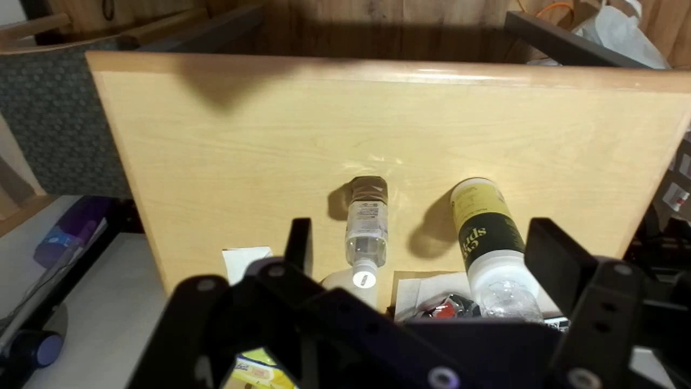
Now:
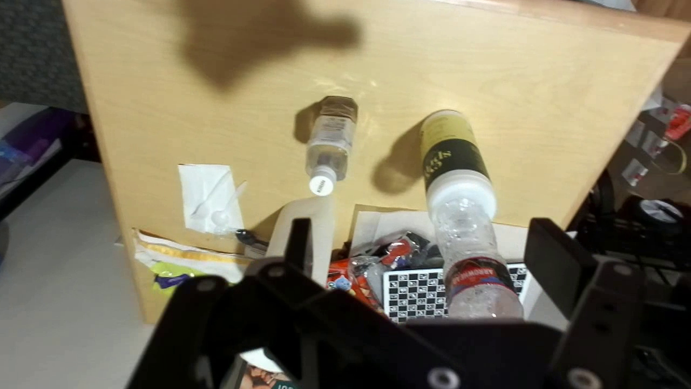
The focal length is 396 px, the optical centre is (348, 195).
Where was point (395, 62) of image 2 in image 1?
[418, 141]
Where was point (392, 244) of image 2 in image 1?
[436, 308]
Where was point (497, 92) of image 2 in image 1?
[522, 157]
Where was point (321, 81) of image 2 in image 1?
[349, 165]
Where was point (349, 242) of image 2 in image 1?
[392, 307]
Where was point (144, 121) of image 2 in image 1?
[188, 216]
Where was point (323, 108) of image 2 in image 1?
[354, 192]
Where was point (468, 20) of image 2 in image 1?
[485, 97]
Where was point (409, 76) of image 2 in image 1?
[433, 151]
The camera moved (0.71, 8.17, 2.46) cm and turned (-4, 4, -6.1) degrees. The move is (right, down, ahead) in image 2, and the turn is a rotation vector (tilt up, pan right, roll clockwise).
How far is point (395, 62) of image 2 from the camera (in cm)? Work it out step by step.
Match in image 1: (418, 141)
Lens distortion: small
Without the rotation = (418, 141) rotated by (4, -4, 6.1) degrees = (397, 120)
Parallax in y = 120 - 62 = 58 px
Pixels from centre = 120 - 195 = -75 px
Depth = (focal length * move down - pixels from centre * move ahead) / parallax = (396 * 8.17 - (-75) * 2.46) / 58 = (3235.32 - (-184.5)) / 58 = 3419.82 / 58 = 59.0 cm
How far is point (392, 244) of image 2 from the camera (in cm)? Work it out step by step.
Match in image 1: (436, 308)
Lens distortion: small
Without the rotation = (436, 308) rotated by (4, -4, 6.1) degrees = (396, 284)
Parallax in y = 284 - 244 = 40 px
Pixels from centre = 284 - 195 = 89 px
Depth = (focal length * move down - pixels from centre * move ahead) / parallax = (396 * 8.17 - 89 * 2.46) / 40 = (3235.32 - 218.94) / 40 = 3016.38 / 40 = 75.4 cm
